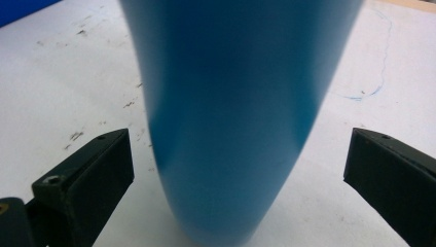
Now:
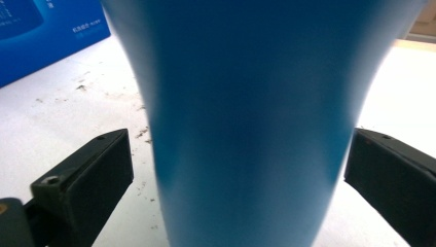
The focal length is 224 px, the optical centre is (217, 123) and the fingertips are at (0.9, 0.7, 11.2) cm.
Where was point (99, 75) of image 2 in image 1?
[100, 21]
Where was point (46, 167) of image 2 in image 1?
[51, 109]
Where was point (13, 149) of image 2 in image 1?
[18, 90]
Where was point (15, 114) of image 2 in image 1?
[17, 56]
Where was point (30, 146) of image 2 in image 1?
[34, 89]
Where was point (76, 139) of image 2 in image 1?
[79, 85]
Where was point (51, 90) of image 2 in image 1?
[52, 33]
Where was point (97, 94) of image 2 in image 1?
[98, 40]
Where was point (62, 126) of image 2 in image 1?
[64, 70]
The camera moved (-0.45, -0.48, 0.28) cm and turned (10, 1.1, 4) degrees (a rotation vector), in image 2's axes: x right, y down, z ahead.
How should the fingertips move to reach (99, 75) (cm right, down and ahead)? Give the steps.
Match in image 1: (100, 21)
Lens distortion: small
Corrected for the turn = (100, 21) rotated by (-10, -1.1, -4) degrees = (96, 72)
Disparity in x = 96 − 99 = -3 px, too small to triangulate
Depth ≈ 26.9 cm
Right of the camera = (x − centre x) × depth / focal length = (99 − 217) × 26.9 / 224 = -14.2 cm
Down from the camera = (y − centre y) × depth / focal length = (75 − 123) × 26.9 / 224 = -5.8 cm
Offset = (right, down, depth) − fingertips = (-14.2, -5.8, 26.9) − (0.9, 0.7, 11.2) = (-15.1, -6.5, 15.7) cm
Would closing now pinch that exact spot? no
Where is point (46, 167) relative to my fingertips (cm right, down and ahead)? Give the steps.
Match in image 1: (51, 109)
Lens distortion: small
Corrected for the turn = (51, 109) rotated by (-10, -1.1, -4) degrees = (43, 160)
Disparity in y = 160 − 167 = -7 px, too small to triangulate
Depth ≈ 17.1 cm
Right of the camera ≈ -13.2 cm
Down from the camera ≈ 3.4 cm
Offset = (right, down, depth) − fingertips = (-13.2, 3.4, 17.1) − (0.9, 0.7, 11.2) = (-14.1, 2.7, 5.9) cm
Would closing now pinch that exact spot? no
